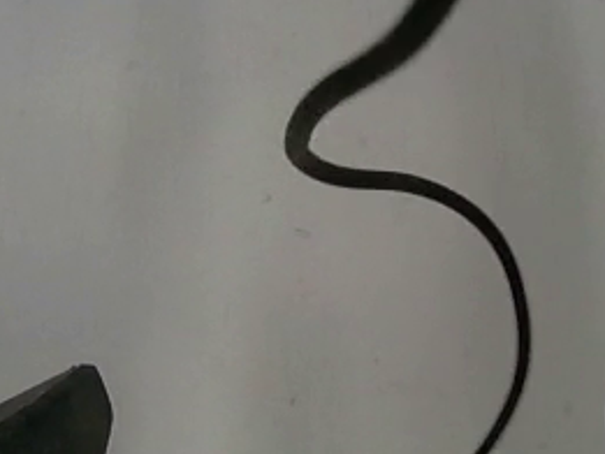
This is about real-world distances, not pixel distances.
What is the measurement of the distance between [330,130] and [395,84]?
38 millimetres

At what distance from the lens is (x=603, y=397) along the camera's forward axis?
0.337 m

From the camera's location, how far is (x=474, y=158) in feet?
1.239

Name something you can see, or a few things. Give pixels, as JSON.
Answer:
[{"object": "cord", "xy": [525, 341]}]

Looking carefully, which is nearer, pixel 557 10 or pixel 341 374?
pixel 341 374

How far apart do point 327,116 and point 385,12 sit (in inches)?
2.42

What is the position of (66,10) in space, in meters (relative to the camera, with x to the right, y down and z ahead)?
(-0.096, -0.088, 0.389)

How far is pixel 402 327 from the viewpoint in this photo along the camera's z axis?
1.122 feet

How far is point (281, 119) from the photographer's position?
0.377m

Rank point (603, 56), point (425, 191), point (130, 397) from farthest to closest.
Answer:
point (603, 56)
point (425, 191)
point (130, 397)

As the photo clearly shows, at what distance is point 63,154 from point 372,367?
0.471ft

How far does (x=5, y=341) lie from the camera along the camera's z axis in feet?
1.073

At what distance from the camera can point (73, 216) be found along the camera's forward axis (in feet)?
1.147

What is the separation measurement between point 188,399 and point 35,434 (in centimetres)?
20.1

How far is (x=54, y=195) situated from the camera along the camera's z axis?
1.157ft

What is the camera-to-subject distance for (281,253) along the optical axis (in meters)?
0.351

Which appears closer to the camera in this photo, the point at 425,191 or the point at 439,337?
the point at 439,337

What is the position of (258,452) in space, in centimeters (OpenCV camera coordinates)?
(-1.5, 7.9, 31.7)
